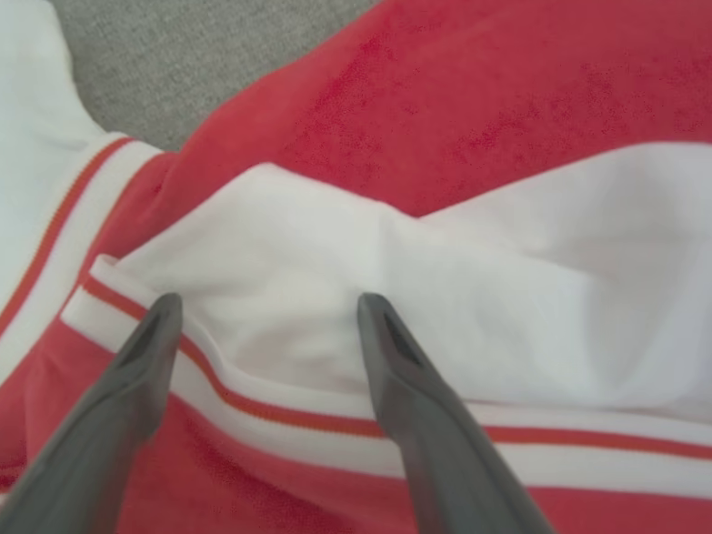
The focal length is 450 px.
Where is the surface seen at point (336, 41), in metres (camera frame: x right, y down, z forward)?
(-0.005, -0.056, 0.109)

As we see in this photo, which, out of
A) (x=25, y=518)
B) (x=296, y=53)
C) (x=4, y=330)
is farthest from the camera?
(x=296, y=53)

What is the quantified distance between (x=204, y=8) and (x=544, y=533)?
13.1 centimetres

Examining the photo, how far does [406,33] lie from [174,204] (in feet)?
0.233

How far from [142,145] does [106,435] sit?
0.072 metres

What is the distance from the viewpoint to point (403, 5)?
112 mm

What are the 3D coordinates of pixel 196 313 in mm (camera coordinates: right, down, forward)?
(-38, 11, 101)

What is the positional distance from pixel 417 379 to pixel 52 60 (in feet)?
0.372

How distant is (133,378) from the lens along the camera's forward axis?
2.85 inches

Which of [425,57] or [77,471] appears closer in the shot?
[77,471]

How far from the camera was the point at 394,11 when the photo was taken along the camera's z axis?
11.2 centimetres

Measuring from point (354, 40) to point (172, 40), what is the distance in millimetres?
48

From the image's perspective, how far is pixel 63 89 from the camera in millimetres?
98

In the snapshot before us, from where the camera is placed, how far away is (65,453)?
0.057m

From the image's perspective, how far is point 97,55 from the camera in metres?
0.105

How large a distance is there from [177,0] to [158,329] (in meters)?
0.089

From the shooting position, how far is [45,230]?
9.7 centimetres

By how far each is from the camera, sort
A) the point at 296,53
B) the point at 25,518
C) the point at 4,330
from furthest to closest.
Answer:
1. the point at 296,53
2. the point at 4,330
3. the point at 25,518

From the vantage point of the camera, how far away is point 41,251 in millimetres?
97

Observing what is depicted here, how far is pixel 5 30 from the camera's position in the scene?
0.095 meters

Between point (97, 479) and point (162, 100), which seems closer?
point (97, 479)

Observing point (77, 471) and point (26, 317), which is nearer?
point (77, 471)

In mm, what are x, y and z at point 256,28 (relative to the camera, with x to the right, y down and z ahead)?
(-26, -63, 114)
